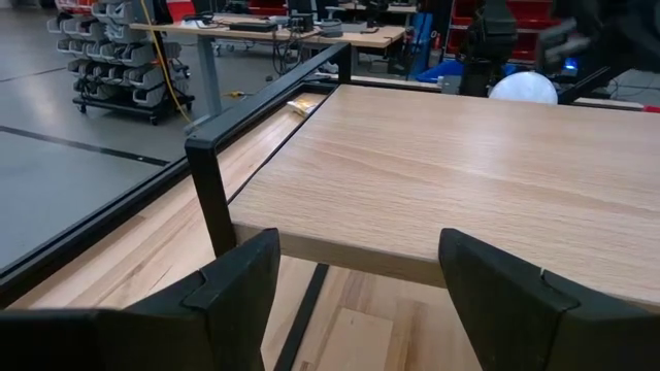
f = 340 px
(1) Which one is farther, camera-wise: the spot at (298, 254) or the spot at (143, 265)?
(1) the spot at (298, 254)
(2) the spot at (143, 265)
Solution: 2
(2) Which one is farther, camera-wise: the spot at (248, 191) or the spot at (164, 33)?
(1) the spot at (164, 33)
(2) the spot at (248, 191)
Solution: 1
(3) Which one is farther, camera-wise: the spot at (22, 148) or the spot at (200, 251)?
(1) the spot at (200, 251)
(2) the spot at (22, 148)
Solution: 2
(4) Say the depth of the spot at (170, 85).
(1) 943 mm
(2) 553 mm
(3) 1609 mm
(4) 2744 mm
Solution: 4
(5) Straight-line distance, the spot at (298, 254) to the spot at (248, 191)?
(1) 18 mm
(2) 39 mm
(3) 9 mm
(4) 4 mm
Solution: 2
